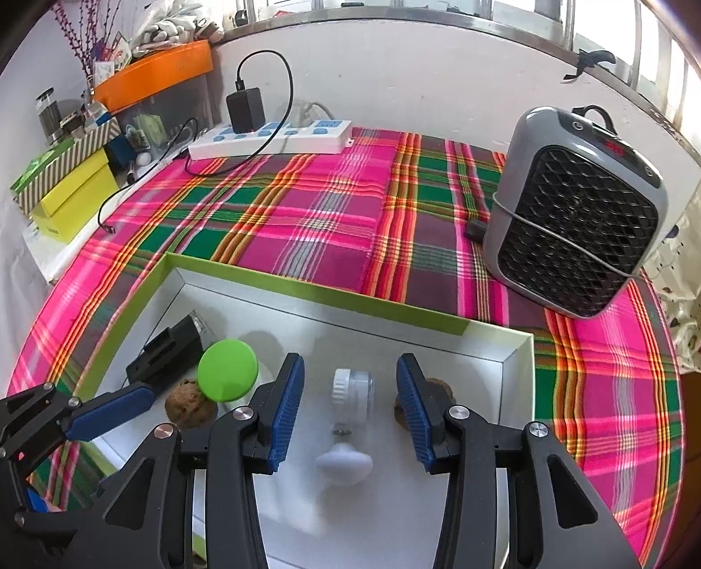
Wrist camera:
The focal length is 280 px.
The depth at the spot at <468, 84> is 31.4cm.
As the crow flies, the grey heater near <576, 229> to the white knob near <344, 460> is 17.1cm.
The range from the camera to the grey heater near <576, 229> is 11.6cm.
Of the pair the spot at <146, 185> and the white knob near <344, 460>, the one farther out is the spot at <146, 185>.
